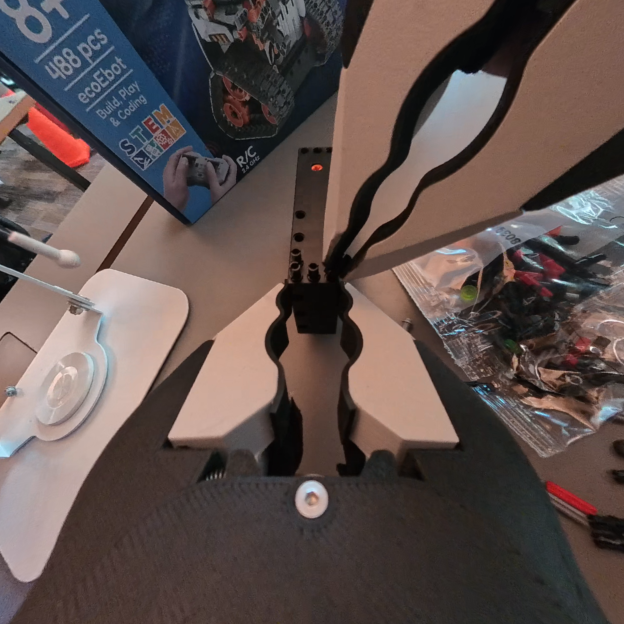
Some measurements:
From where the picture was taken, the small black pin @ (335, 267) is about 11.4 centimeters away.
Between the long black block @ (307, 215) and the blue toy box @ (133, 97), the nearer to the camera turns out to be the long black block.
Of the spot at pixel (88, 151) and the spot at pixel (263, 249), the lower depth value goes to the spot at pixel (263, 249).
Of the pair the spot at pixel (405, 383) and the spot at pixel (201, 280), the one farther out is the spot at pixel (201, 280).
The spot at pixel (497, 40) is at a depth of 6.9 centimeters.
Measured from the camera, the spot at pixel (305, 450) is 15.6 centimeters away.
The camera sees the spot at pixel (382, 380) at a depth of 7.8 centimeters.
